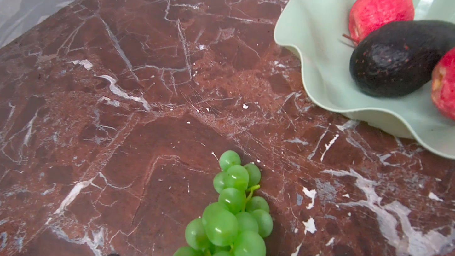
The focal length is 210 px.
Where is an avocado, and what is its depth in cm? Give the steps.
Position in the image: (396, 56)
Edges: (389, 23), (424, 83)
Apparent size = sqrt((424 - 389)**2 + (83 - 23)**2) = 69 px
Real size ~ 5.5 cm
Distance from the camera = focal length * real size / apparent size = 210 * 5.5 / 69 = 16.7 cm
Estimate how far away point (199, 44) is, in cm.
30.8
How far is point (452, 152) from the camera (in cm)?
12.2
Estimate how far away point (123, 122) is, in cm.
25.4
